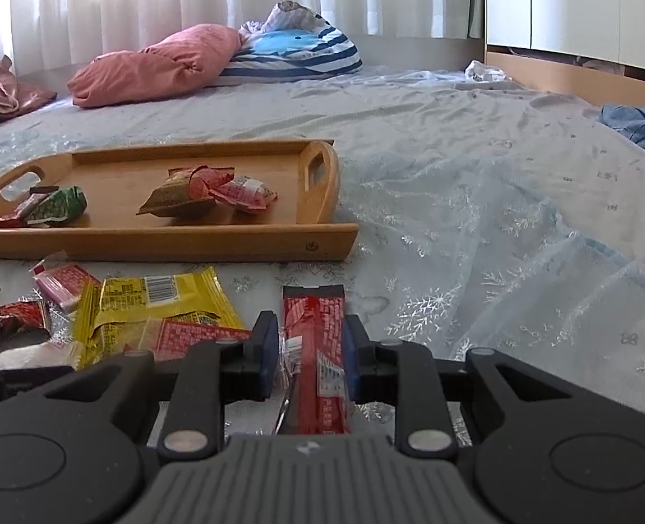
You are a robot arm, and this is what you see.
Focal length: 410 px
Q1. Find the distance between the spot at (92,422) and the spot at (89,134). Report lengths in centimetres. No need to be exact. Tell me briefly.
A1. Around 80 centimeters, point to point.

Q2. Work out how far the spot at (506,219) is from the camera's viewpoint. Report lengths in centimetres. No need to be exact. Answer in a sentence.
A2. The spot at (506,219) sits about 33 centimeters away.

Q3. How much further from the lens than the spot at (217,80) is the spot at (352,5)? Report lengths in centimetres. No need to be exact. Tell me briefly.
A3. Roughly 29 centimeters farther from the camera.

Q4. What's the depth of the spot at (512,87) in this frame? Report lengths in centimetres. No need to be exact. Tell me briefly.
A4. Close to 108 centimeters.

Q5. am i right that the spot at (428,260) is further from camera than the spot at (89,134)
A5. no

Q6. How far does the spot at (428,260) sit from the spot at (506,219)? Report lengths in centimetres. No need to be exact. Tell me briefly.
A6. Somewhere around 11 centimeters.

